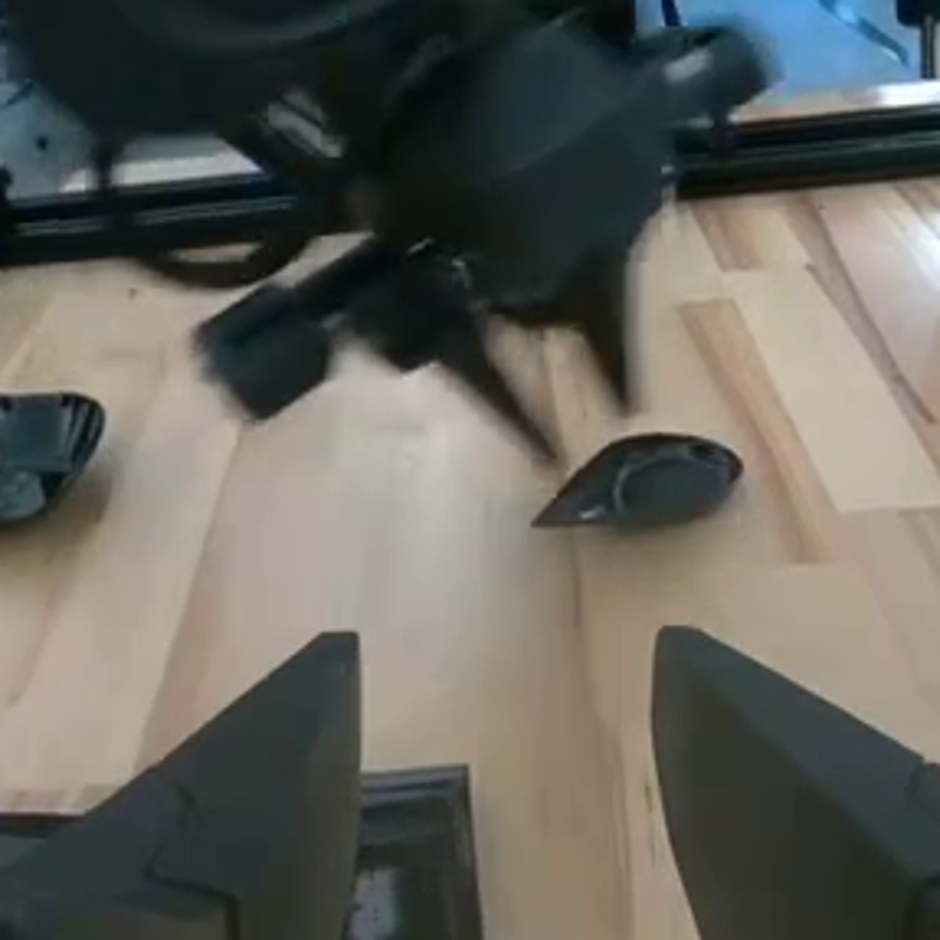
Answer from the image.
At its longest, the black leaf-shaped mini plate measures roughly 6.2 cm.
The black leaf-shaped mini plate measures 3.3 cm across.
